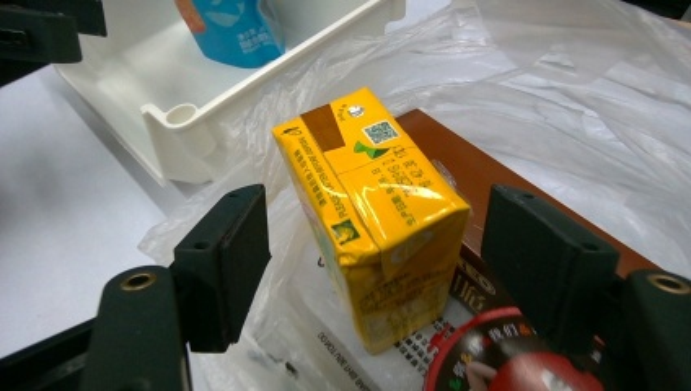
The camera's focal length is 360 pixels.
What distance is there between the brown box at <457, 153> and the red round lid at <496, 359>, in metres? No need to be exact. Roughly 0.10 m in a straight line.
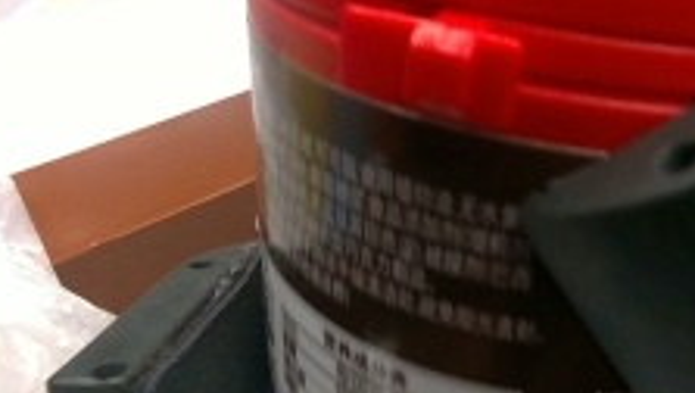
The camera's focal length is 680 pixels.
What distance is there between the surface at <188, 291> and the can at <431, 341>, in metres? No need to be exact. Roughly 0.05 m in a straight line.
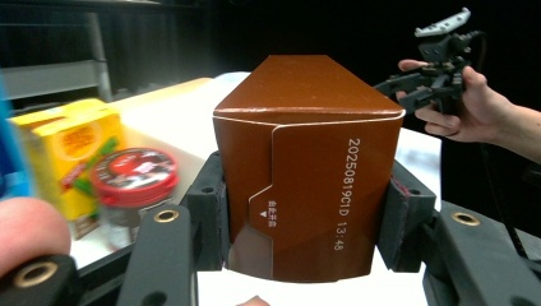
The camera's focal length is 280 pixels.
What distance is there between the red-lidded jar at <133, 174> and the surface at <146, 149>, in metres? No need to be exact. Roughly 0.04 m in a straight line.
